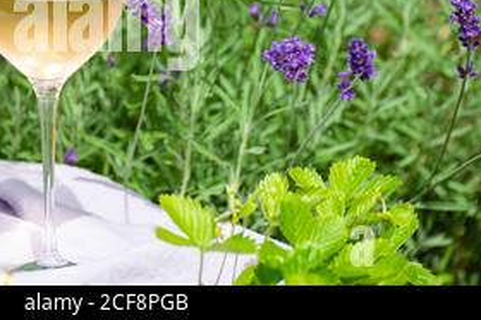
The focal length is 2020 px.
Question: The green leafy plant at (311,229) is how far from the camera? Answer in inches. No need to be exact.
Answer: 36 in from the camera.

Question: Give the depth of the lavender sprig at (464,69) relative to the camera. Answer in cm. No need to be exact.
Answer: Somewhere near 116 cm.

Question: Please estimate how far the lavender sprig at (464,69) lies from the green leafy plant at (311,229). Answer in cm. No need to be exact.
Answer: 27 cm or so.

